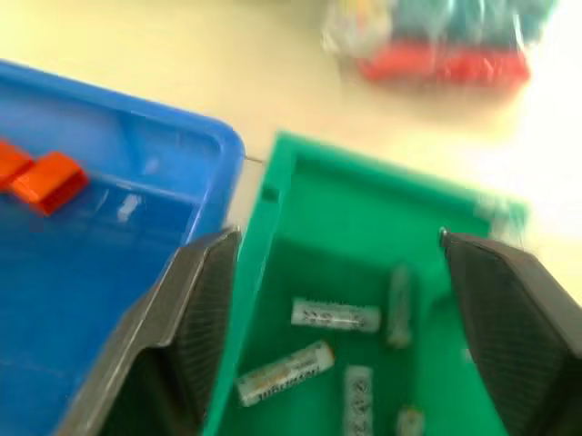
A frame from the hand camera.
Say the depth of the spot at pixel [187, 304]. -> 2.4 inches
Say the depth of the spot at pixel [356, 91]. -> 12.5 inches
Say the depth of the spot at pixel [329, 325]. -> 8.7 inches
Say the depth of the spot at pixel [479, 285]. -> 3.1 inches
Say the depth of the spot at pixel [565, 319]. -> 2.3 inches
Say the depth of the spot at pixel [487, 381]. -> 3.0 inches
